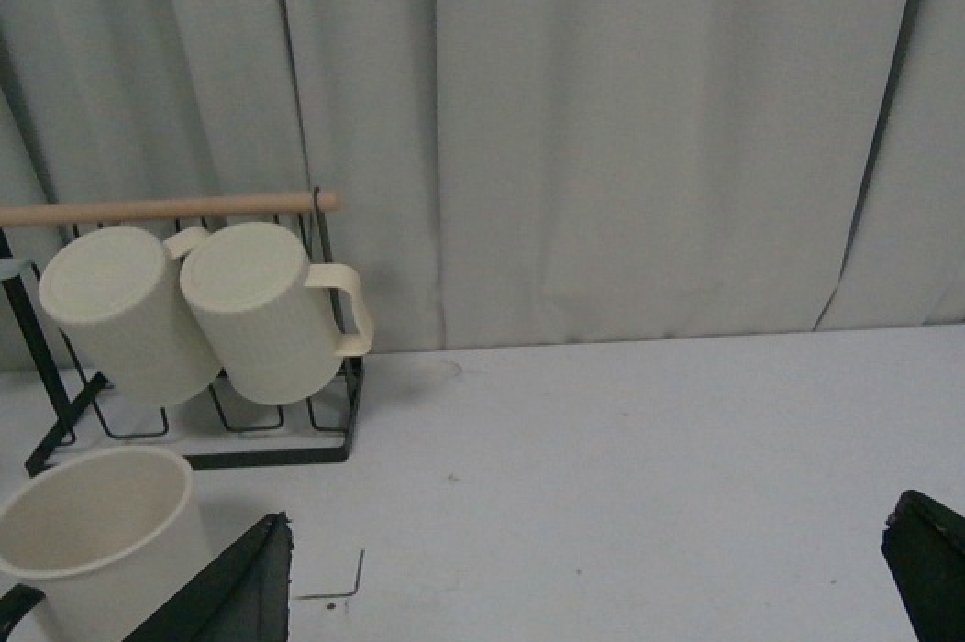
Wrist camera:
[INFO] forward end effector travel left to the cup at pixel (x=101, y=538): 0.226 meters.
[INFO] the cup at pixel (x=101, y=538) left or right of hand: Left.
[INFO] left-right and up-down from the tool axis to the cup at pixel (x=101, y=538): Left: 0.234 meters; down: 0.226 meters.
